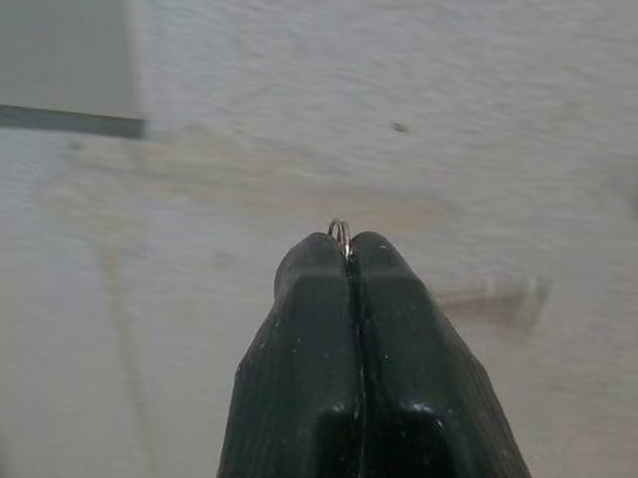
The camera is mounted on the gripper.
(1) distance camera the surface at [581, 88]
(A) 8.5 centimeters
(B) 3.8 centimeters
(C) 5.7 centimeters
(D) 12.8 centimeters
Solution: D
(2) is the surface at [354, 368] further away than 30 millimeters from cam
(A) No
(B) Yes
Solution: B
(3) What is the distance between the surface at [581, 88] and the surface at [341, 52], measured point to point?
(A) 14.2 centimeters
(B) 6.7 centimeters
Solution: B
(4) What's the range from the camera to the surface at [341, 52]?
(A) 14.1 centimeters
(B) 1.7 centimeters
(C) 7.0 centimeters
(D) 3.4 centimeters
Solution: A
